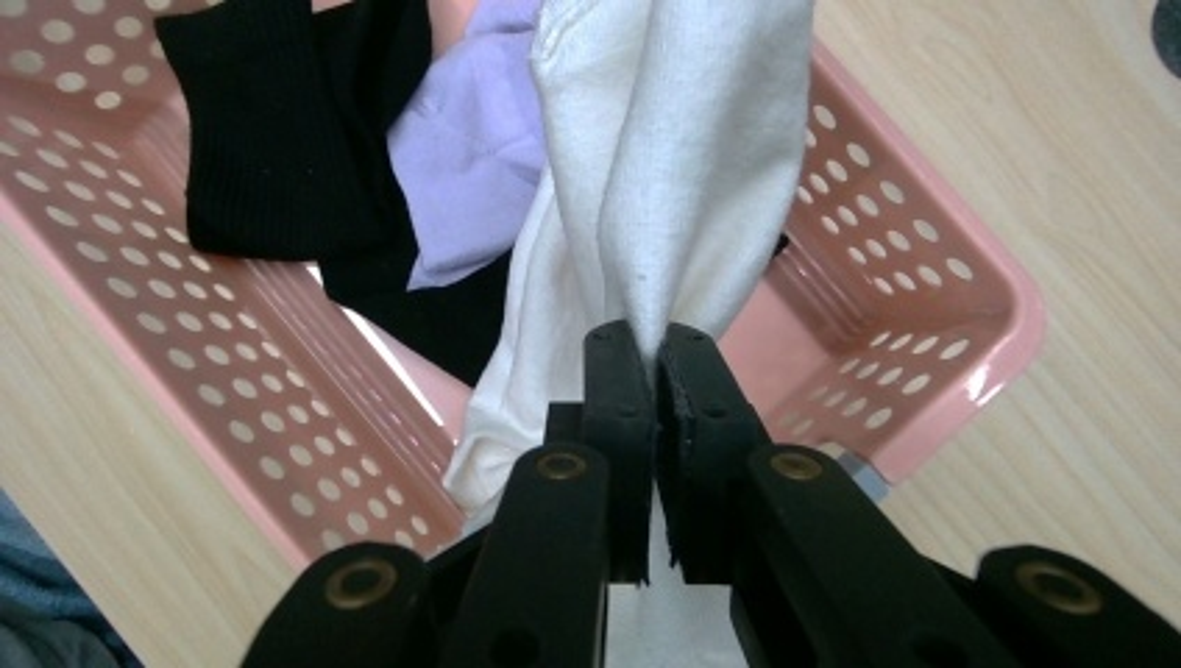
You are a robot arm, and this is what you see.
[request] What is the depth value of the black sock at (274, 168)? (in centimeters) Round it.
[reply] 23
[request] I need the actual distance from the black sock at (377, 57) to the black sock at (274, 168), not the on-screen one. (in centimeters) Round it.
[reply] 6
